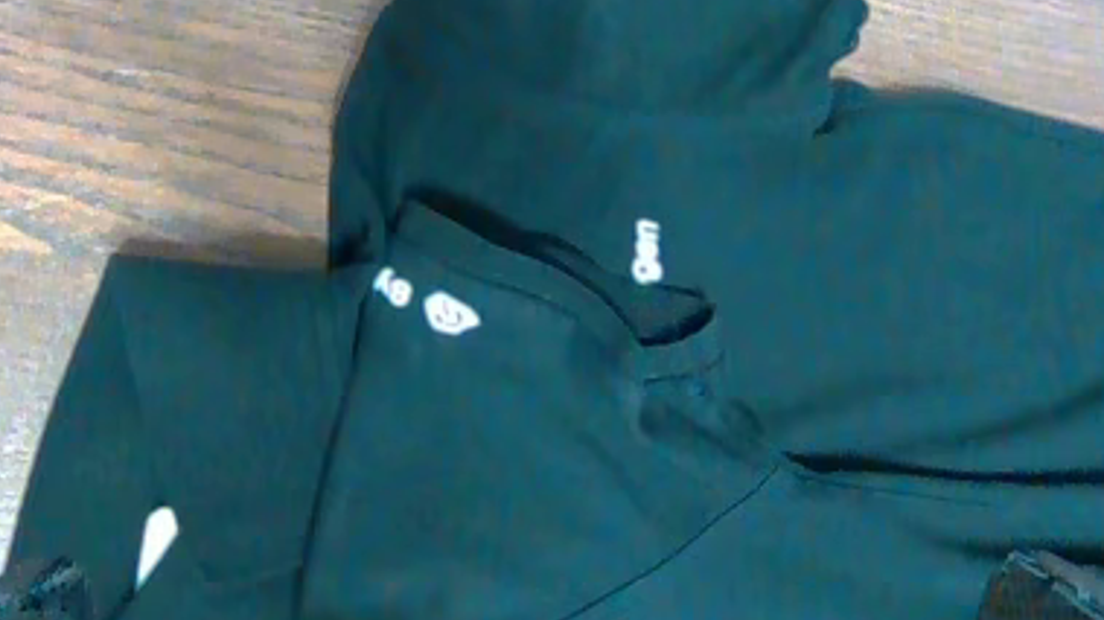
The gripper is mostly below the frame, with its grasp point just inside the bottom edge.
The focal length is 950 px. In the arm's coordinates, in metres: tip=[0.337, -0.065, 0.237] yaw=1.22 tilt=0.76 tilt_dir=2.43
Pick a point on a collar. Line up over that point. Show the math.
Collar: at (543, 286)
Spot straight below the gripper: (313, 533)
Error right in the picture: about 0.076 m
Error up in the picture: about 0.087 m
Picture right, in the arm's axes = (cos(yaw), sin(yaw)) = (cos(1.22), sin(1.22)) = (0.344, 0.939)
Picture up, in the arm's axes = (-sin(yaw), cos(yaw)) = (-0.939, 0.344)
Move = error right * picture right + error up * picture up = 0.076 * (0.344, 0.939) + 0.087 * (-0.939, 0.344) = (-0.056, 0.101) m
Target = tip + move = (0.337, -0.065) + (-0.056, 0.101) = (0.281, 0.036) m
Length of the move = sqrt((-0.056)^2 + 0.101^2) = 0.115 m
Lined up already (within 0.02 m)? 0.115 >= 0.02, so no
